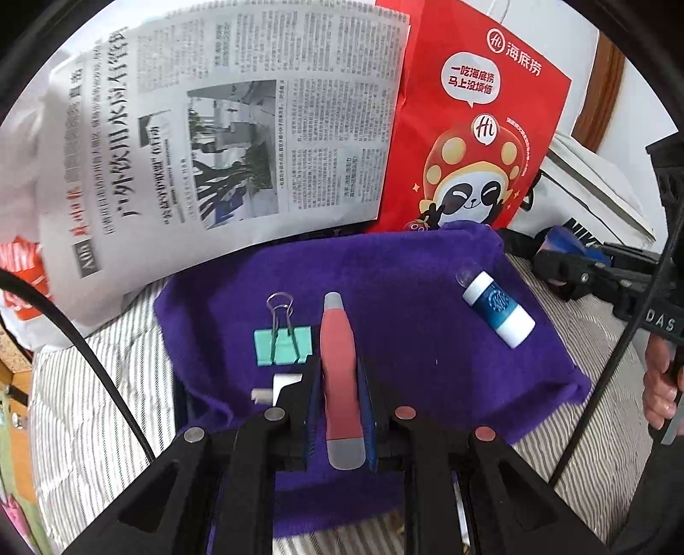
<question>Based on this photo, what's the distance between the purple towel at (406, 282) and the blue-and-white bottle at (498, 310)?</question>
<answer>Approximately 9.4 centimetres.</answer>
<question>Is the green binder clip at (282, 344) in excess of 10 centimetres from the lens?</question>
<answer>yes</answer>
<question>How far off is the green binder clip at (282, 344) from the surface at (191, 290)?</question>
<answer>Close to 8.7 centimetres.</answer>
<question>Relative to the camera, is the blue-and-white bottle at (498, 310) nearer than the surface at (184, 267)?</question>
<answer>no</answer>
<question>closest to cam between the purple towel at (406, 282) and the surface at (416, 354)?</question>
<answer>I'd say the surface at (416, 354).</answer>
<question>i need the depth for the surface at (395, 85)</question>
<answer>I'd say 14.8 centimetres.</answer>
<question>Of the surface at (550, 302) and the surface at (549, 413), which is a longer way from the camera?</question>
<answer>the surface at (550, 302)</answer>
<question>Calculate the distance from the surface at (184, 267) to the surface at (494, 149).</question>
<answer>Roughly 30.1 centimetres in a straight line.</answer>
